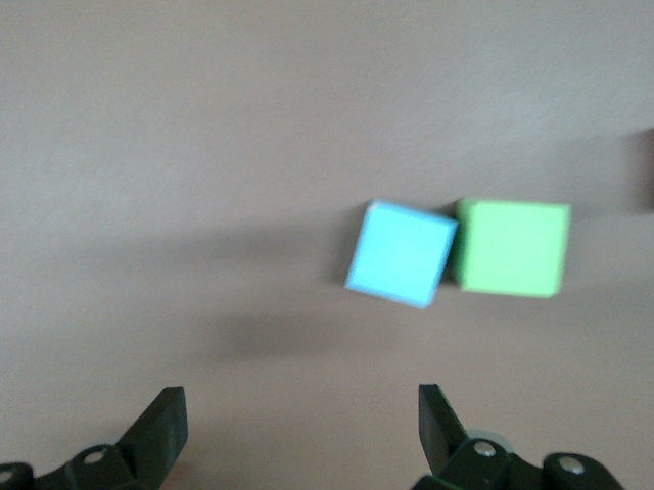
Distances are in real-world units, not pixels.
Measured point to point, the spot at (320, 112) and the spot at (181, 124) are 12 cm apart.
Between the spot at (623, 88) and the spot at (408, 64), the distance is 16 cm.
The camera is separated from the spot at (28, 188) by 36 cm.
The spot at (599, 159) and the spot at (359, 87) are 19 cm apart.
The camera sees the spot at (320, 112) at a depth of 32 cm.
